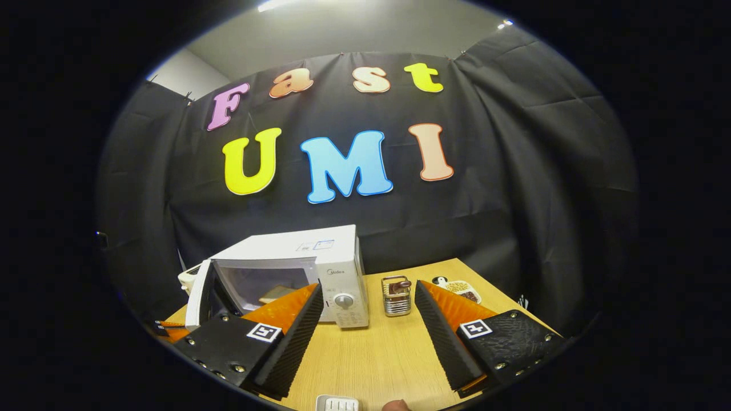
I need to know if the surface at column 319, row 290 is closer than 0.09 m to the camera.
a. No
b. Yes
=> a. No
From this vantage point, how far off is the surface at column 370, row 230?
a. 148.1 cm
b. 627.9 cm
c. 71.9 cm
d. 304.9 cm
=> c. 71.9 cm
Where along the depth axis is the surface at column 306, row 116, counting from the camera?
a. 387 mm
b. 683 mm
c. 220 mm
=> b. 683 mm
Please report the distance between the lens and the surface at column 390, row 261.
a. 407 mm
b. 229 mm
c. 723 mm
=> c. 723 mm
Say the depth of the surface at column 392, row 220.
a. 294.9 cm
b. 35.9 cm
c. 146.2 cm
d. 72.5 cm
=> d. 72.5 cm
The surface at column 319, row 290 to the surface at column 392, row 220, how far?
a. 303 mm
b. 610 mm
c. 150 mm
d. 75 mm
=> b. 610 mm
